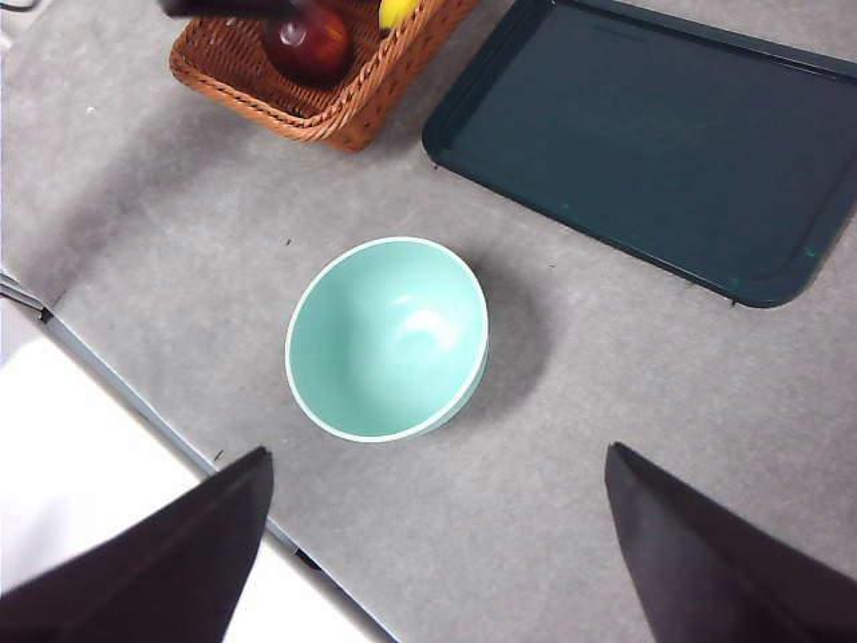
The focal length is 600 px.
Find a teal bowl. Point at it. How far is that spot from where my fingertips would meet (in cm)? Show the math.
Where the fingertips would meet: at (444, 464), depth ≈ 12.3 cm
Teal bowl: at (388, 328), depth ≈ 38.7 cm
Forward = object depth - fingertip depth = 38.7 - 12.3 = 26.4 cm
Right of the fingertips ≈ -3.3 cm
Down from the fingertips ≈ -2.4 cm
Straight-line distance = √(forward² + right² + down²) = √(26.4² + (-3.3)² + (-2.4)²) = 26.7 cm
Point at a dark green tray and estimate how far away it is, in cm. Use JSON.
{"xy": [691, 144], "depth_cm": 37.3}
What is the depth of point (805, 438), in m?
0.300
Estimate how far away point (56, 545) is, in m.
0.410
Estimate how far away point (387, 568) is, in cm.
33.9
